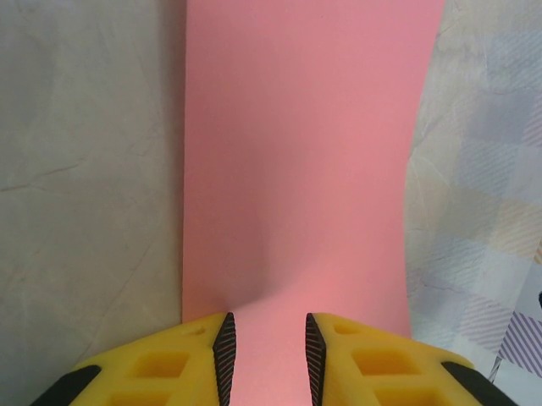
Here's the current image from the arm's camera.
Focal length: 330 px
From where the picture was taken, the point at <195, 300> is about 8.3 cm away.
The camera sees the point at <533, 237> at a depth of 41.7 cm.
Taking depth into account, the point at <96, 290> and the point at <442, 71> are 14.4 cm apart.
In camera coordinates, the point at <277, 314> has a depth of 10.7 cm.
